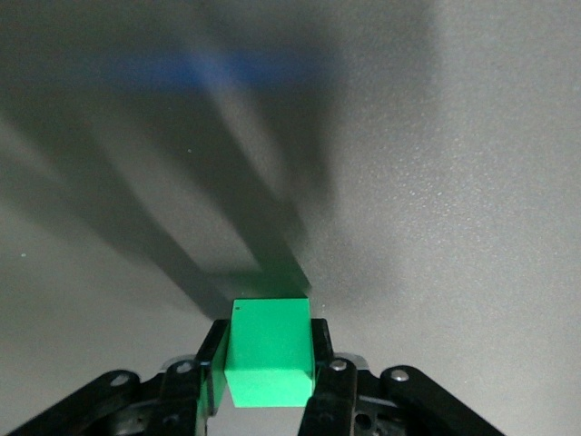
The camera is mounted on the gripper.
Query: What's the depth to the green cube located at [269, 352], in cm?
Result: Roughly 14.0 centimeters from the viewpoint.
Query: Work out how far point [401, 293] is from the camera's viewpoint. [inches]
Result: Somewhere near 6.3 inches.
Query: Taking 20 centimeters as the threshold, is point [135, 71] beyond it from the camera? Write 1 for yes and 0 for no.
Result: 0
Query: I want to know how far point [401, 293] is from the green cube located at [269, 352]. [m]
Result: Roughly 0.065 meters.
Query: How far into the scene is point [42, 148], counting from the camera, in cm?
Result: 11.0 centimeters or so.
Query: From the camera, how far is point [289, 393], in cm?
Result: Roughly 14.4 centimeters.
